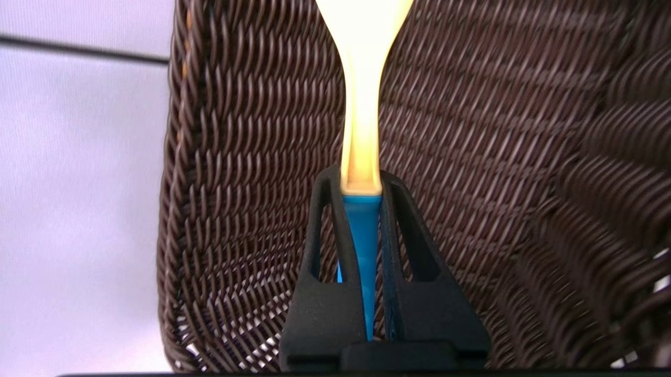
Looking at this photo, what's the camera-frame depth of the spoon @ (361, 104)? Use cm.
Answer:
12
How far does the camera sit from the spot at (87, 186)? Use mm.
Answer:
149
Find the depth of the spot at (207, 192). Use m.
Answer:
0.18
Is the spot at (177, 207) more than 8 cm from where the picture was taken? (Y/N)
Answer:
Y
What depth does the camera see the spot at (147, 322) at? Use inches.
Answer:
8
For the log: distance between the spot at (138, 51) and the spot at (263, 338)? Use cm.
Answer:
18
